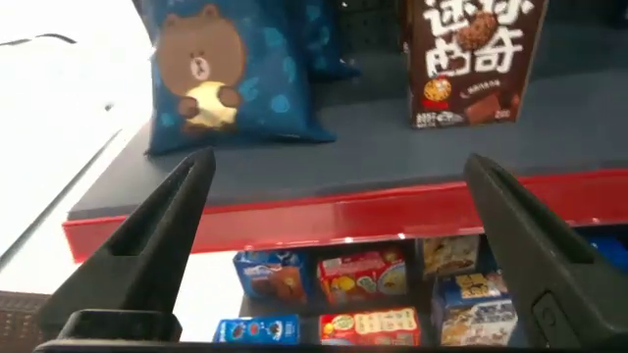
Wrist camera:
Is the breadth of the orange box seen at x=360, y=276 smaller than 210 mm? yes
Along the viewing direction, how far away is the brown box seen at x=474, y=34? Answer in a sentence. Its depth is about 249 mm.
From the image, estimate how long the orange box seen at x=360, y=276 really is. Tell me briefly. 159 mm end to end.
